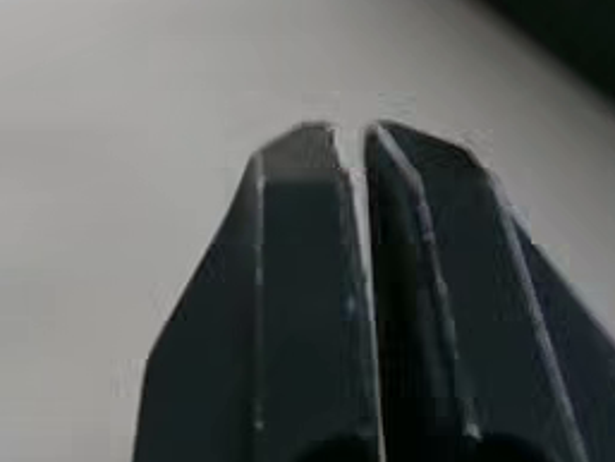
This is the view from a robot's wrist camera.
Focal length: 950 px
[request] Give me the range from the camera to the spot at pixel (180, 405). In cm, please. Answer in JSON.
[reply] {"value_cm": 6.1}
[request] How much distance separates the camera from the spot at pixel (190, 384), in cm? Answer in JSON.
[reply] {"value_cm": 6.2}
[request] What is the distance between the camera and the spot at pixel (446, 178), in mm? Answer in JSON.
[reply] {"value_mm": 76}
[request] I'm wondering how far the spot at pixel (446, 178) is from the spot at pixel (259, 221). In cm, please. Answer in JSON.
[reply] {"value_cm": 1.6}
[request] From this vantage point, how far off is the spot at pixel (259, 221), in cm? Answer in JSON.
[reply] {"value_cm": 7.1}
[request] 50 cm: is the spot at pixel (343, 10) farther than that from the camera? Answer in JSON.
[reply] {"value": false}
